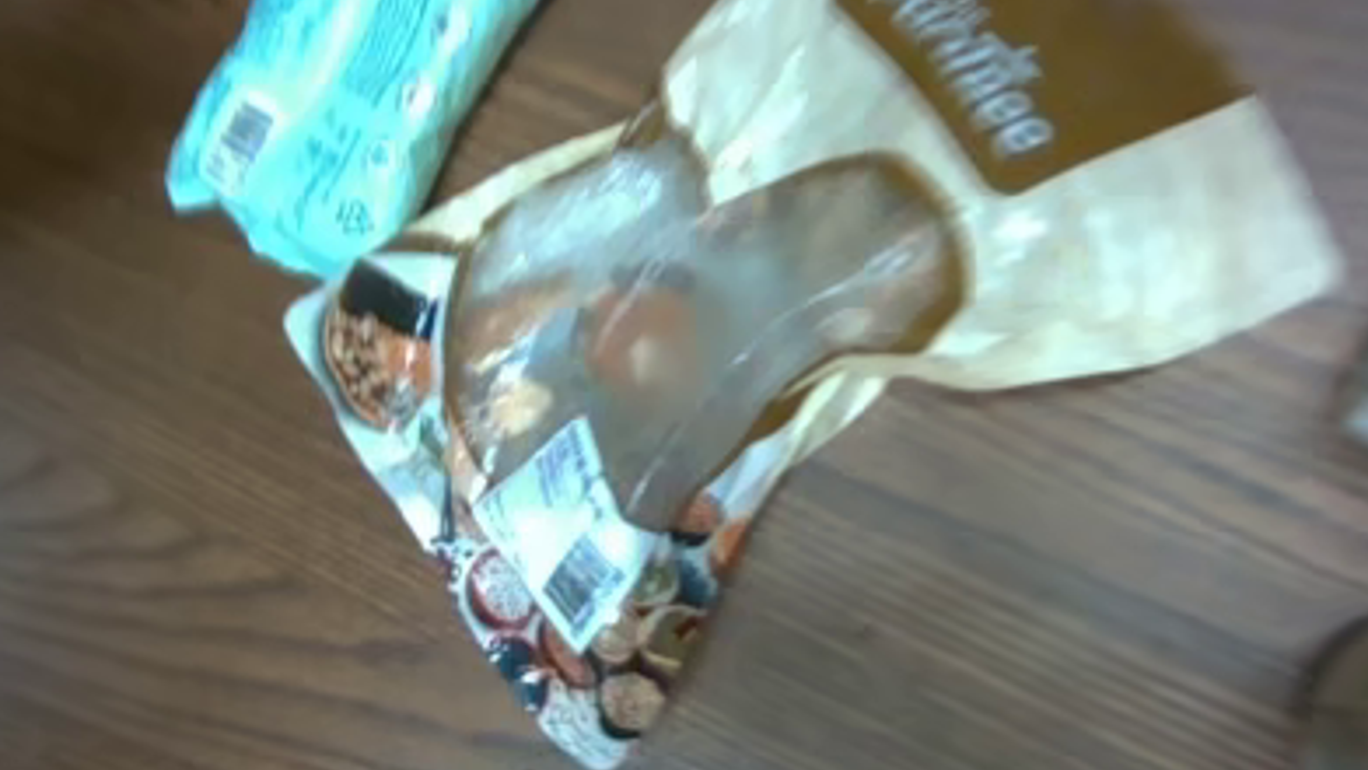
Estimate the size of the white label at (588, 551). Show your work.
True size ≈ 4.2 cm
Edge pixels: (525, 463), (623, 600)
Size in the image = sqrt((623 - 525)^2 + (600 - 463)^2) = 168 px
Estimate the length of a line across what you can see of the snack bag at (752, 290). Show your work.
True size ≈ 21.3 cm
Edge pixels: (411, 521), (1171, 9)
Size in the image = sqrt((1171 - 411)^2 + (521 - 9)^2) = 916 px
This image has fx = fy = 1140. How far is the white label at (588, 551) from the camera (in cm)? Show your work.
Depth = focal length * true size / size in the image = 1140 * 4.2 / 168 = 28.5 cm
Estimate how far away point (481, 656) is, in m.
0.317
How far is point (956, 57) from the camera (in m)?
0.237
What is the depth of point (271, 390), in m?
0.337
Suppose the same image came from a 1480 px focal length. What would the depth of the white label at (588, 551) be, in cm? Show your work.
Depth = focal length * true size / size in the image = 1480 * 4.2 / 168 = 37.0 cm
